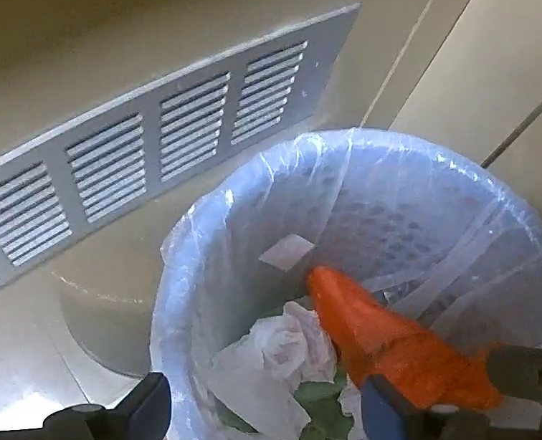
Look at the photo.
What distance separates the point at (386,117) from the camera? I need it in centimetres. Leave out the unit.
36.2

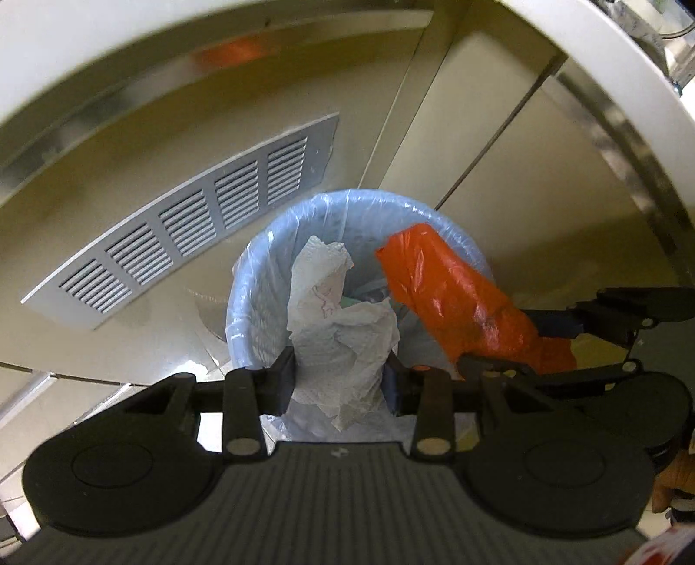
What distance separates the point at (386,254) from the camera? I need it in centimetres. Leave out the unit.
22.7

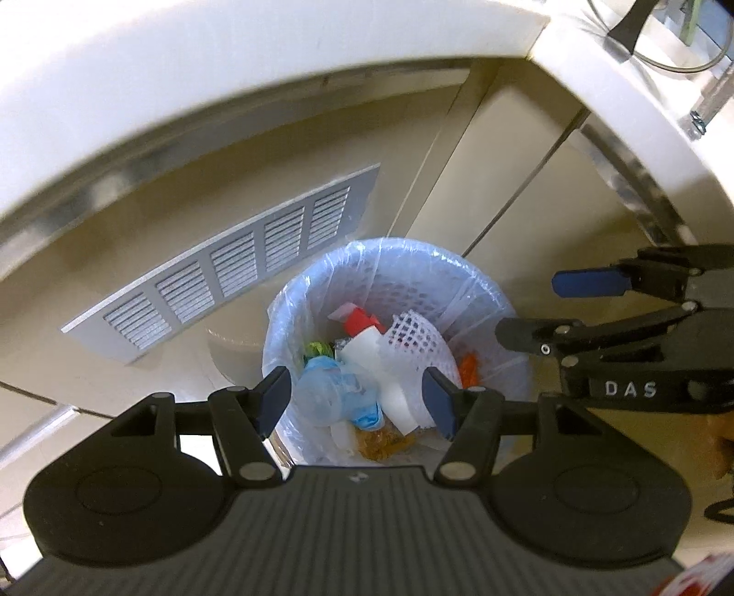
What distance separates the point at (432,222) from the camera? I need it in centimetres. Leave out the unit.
36.6

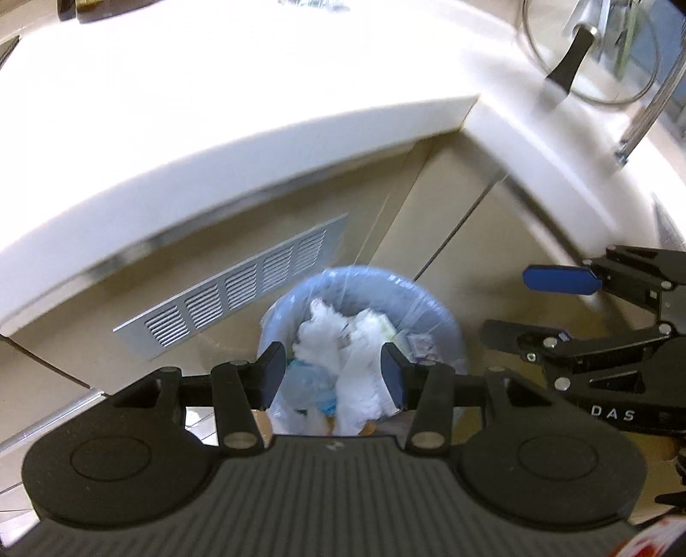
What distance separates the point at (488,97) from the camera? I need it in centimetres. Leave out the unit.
22.0

